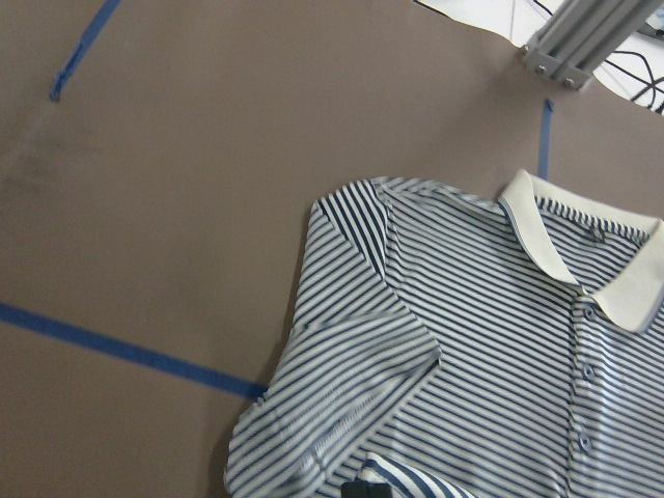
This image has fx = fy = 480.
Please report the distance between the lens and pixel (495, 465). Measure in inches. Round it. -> 13 in
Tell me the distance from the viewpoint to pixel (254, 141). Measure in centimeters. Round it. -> 38 cm
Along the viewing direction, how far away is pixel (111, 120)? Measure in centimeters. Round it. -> 35 cm
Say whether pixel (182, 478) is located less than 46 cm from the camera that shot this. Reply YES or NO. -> YES
